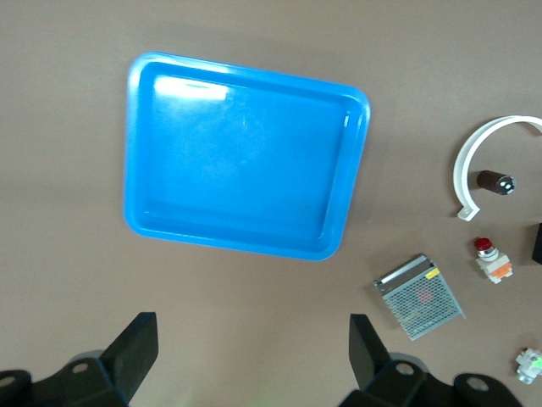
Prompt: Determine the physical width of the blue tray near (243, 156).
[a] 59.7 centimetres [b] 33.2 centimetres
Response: [b]

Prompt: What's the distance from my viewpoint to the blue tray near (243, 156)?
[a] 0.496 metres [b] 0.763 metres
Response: [a]

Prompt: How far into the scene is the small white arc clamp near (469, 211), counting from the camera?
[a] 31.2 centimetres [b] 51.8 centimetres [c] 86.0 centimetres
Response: [b]

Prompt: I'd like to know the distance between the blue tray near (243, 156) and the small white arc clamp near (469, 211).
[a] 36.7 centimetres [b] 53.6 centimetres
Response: [a]

